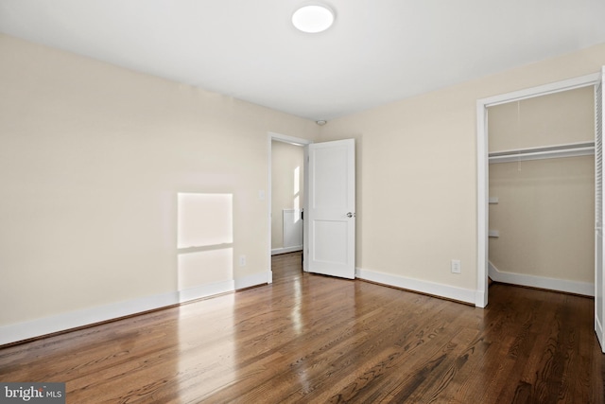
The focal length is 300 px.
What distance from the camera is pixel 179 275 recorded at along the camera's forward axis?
3191 millimetres

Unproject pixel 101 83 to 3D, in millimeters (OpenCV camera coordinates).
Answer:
(-1832, -1078, 2697)

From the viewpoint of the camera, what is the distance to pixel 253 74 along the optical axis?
3.00 meters

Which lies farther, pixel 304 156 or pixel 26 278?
pixel 304 156

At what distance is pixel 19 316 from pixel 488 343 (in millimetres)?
3619

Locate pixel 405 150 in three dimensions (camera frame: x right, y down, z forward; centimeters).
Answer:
(130, -65, 376)

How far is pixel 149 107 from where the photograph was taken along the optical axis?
299cm

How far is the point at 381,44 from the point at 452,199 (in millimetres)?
1858

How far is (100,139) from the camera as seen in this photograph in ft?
8.80

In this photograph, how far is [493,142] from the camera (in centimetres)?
390

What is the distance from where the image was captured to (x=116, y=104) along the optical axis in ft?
9.11

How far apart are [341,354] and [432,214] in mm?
2101

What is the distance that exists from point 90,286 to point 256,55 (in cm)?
252

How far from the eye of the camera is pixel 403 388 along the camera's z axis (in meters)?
1.71

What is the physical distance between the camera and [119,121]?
9.15 feet

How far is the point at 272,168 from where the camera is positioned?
606 centimetres

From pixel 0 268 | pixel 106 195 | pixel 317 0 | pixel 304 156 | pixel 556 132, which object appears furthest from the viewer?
pixel 304 156

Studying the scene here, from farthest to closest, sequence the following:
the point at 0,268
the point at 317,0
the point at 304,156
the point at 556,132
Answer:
1. the point at 304,156
2. the point at 556,132
3. the point at 0,268
4. the point at 317,0

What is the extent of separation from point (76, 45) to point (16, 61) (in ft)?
1.43

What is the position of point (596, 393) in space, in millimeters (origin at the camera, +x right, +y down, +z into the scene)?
(1642, 1065, 1649)

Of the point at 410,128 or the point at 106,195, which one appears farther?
the point at 410,128

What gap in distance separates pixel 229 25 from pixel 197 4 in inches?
10.7

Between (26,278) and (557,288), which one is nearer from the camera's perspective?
(26,278)
